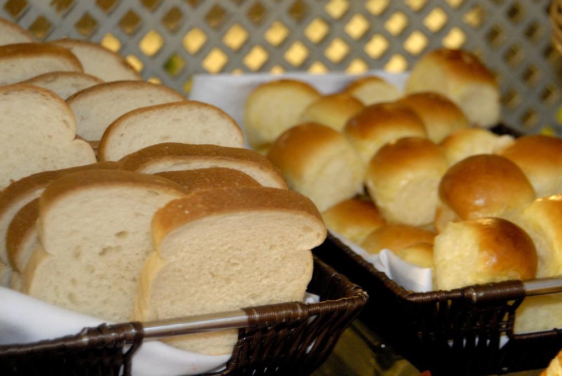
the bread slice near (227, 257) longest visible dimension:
0.118 metres.
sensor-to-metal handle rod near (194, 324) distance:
0.538 metres.
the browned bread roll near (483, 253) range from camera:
0.652 metres.
